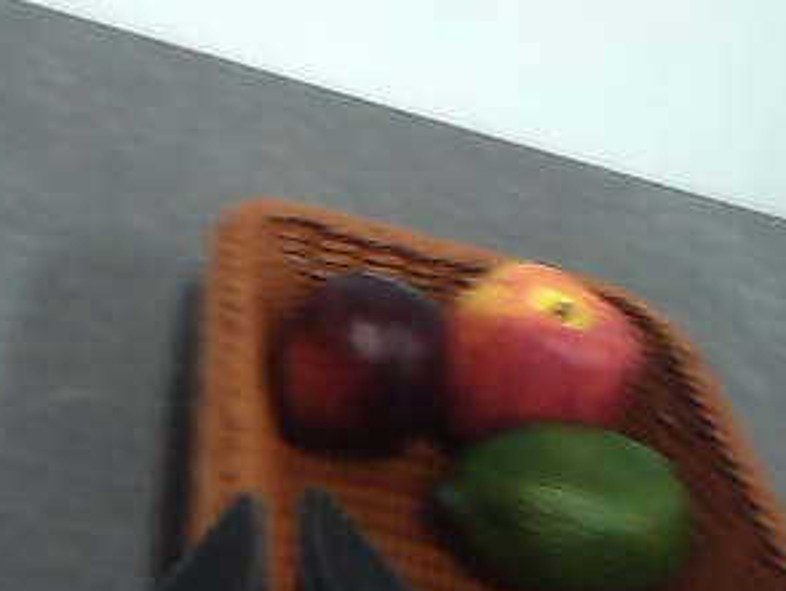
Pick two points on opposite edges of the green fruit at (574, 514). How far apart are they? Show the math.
True span ≈ 8.1 cm
Edge pixels: (435, 495), (689, 531)
Apparent span = sqrt((689 - 435)^2 + (531 - 495)^2) = 257 px
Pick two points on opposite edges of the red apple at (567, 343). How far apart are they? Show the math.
True span ≈ 7.1 cm
Edge pixels: (446, 352), (643, 339)
Apparent span = sqrt((643 - 446)^2 + (352 - 339)^2) = 197 px
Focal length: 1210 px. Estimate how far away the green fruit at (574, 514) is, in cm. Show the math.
Distance from the camera = focal length * true span / apparent span = 1210 * 8.1 / 257 = 38.1 cm
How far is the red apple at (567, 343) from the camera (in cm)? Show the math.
Distance from the camera = focal length * true span / apparent span = 1210 * 7.1 / 197 = 43.6 cm
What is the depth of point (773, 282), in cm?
72.9
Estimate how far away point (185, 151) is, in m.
0.629
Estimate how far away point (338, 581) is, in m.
0.100
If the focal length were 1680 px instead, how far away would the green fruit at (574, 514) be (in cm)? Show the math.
Distance from the camera = focal length * true span / apparent span = 1680 * 8.1 / 257 = 52.9 cm
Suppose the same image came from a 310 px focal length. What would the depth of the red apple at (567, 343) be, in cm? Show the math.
Distance from the camera = focal length * true span / apparent span = 310 * 7.1 / 197 = 11.2 cm
